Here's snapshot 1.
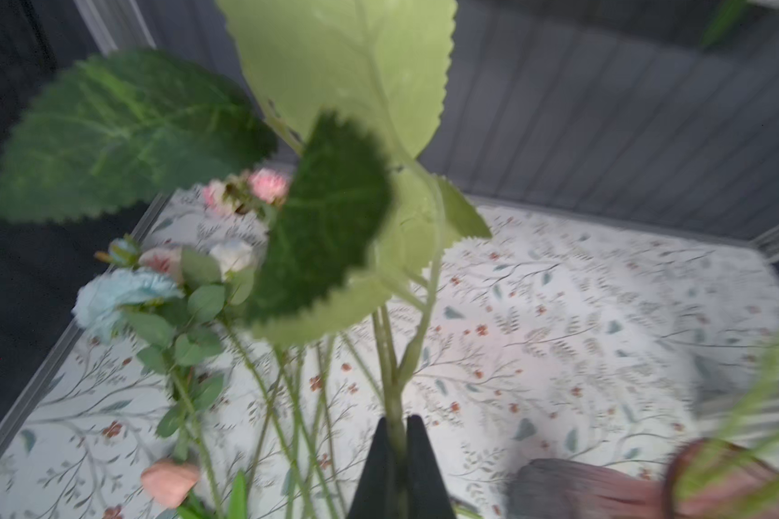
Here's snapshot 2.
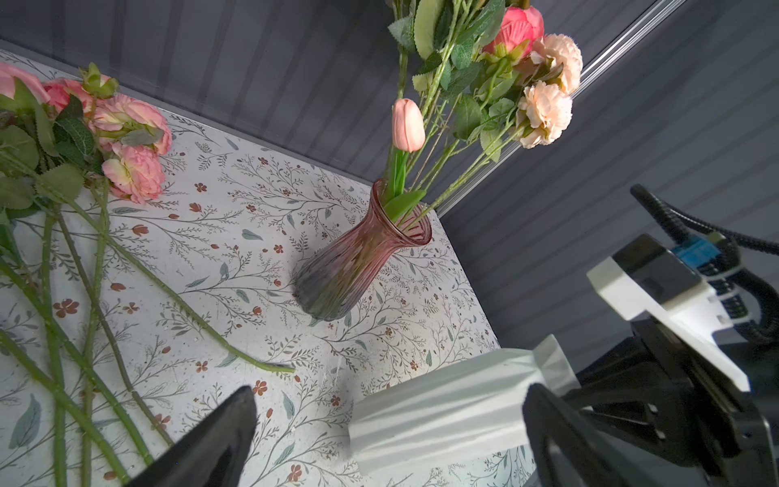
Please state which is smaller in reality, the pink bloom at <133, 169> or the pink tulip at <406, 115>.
pink tulip
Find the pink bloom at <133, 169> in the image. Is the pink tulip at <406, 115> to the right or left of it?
right
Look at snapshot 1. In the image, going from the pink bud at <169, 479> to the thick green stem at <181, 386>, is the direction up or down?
up
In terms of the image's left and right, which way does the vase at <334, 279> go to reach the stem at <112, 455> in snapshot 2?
left
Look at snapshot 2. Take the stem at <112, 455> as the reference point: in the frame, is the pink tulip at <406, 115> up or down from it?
up
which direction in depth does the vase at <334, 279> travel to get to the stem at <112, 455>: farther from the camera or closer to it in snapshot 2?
closer
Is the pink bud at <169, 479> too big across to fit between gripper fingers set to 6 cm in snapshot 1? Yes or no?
no
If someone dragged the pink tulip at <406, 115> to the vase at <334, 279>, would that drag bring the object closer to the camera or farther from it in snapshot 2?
farther
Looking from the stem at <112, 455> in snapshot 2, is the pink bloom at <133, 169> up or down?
up
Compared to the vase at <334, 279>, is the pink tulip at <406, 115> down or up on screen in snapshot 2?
up
